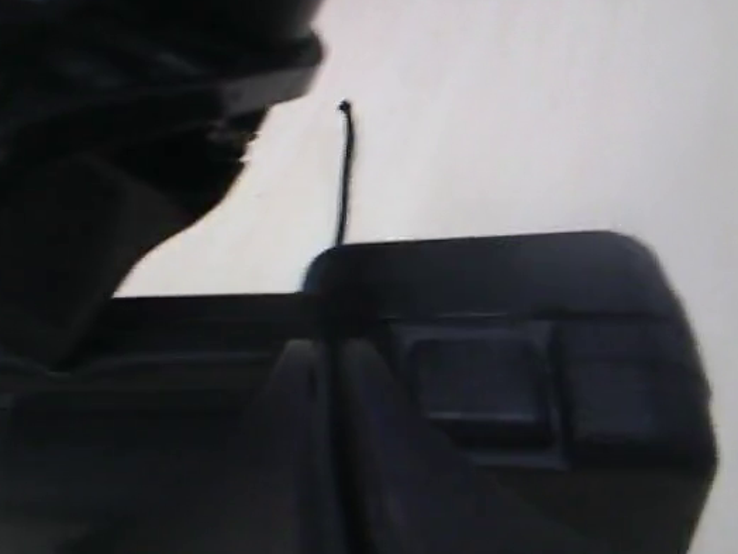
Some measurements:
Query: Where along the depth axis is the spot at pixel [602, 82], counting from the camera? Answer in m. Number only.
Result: 0.517
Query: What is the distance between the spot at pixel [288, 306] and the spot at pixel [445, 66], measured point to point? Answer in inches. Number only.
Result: 17.9
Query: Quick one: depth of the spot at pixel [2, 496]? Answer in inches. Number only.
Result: 6.9
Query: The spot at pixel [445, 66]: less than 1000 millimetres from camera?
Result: Yes
